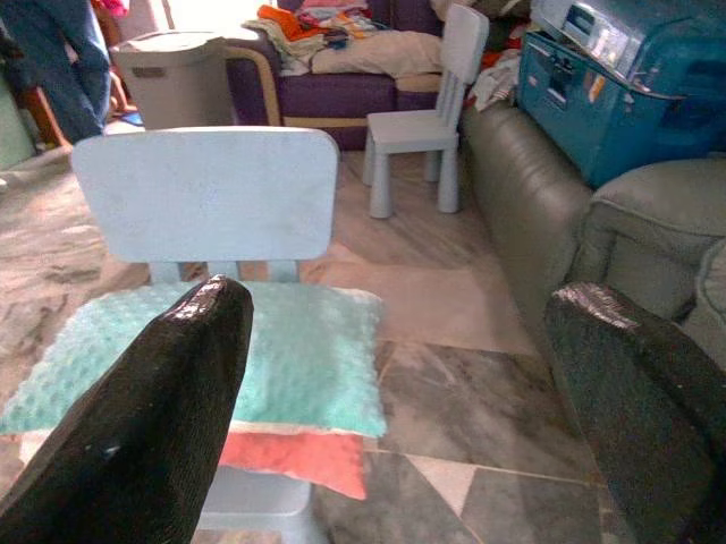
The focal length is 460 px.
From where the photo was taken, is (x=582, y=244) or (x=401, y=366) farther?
(x=401, y=366)

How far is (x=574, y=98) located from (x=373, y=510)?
883 millimetres

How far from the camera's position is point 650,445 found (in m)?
0.069

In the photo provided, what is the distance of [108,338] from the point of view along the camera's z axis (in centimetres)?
57.2

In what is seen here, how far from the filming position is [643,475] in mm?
71

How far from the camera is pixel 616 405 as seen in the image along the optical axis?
77 mm

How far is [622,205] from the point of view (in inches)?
26.23

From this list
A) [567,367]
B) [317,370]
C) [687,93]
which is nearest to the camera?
[567,367]

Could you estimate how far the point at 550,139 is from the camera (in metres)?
1.046

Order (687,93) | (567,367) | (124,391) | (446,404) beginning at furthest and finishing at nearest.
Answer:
1. (446,404)
2. (687,93)
3. (567,367)
4. (124,391)

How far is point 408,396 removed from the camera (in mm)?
1045

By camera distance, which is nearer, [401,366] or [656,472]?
[656,472]

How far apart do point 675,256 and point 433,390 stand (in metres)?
0.603

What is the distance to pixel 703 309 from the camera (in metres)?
0.497

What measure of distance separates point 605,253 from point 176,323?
786mm

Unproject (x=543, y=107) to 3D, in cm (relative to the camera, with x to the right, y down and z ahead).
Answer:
(41.2, -37.4, 105.6)

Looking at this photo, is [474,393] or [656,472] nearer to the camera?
[656,472]

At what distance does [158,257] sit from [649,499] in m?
0.733

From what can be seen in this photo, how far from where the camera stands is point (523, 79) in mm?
1187

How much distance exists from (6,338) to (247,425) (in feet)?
3.629

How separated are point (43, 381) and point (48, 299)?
3.267 ft

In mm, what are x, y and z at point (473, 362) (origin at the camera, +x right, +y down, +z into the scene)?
(263, 224, 1113)

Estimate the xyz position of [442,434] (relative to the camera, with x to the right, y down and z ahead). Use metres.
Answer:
(0.165, 0.347, 0.968)
